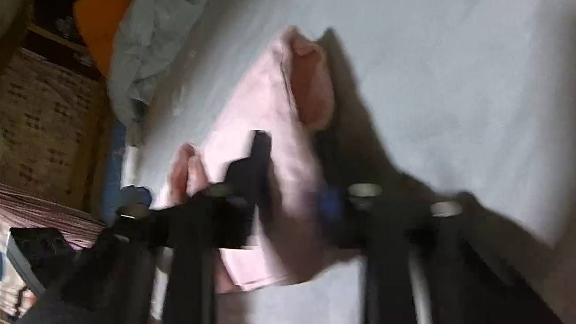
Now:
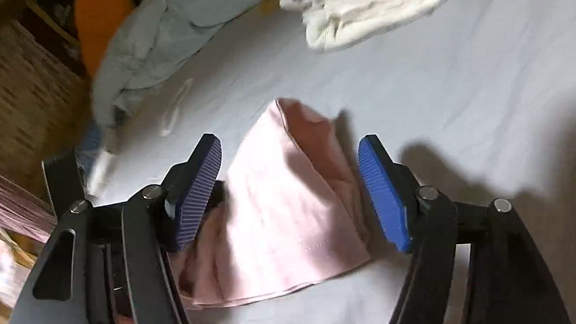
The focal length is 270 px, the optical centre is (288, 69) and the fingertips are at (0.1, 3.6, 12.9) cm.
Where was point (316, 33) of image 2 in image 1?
out of view
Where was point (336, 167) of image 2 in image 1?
[321, 104]
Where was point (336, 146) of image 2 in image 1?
[324, 79]
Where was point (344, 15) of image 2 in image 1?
out of view
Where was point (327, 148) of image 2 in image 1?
[314, 83]
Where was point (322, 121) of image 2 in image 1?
[313, 51]
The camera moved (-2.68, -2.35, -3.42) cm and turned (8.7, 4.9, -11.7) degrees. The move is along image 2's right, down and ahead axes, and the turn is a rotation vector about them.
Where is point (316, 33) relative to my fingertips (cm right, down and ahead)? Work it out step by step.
Match in image 1: out of view, so can't triangulate
Estimated depth ≈ 25.4 cm
Right of the camera = (x - centre x) × depth / focal length = (316 - 288) × 25.4 / 270 = 2.6 cm
Down from the camera = (y - centre y) × depth / focal length = (33 - 69) × 25.4 / 270 = -3.4 cm
Offset = (right, down, depth) - fingertips = (2.6, -3.4, 25.4) - (0.1, 3.6, 12.9) = (2.5, -7.0, 12.5) cm
Between the fingers? no
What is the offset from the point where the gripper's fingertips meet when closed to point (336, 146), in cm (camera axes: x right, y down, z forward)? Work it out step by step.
Match in image 1: (324, 79)
Lens distortion: small
Without the rotation = (324, 79) rotated by (-8.7, -4.9, 11.7) degrees = (294, 125)
Parallax in x = 294 - 336 = -42 px
Pixels from centre = 294 - 288 = 6 px
Depth = (focal length × move right - pixels from centre × move ahead) / parallax = (270 × (-2.68) - 6 × (-3.42)) / (-42) = (-723.6 - (-20.52)) / (-42) = -703.08 / (-42) = 16.7 cm
Right of the camera ≈ 3.1 cm
Down from the camera ≈ 5.0 cm
Offset = (right, down, depth) - fingertips = (3.1, 5.0, 16.7) - (0.1, 3.6, 12.9) = (3.0, 1.4, 3.8) cm
Between the fingers? no
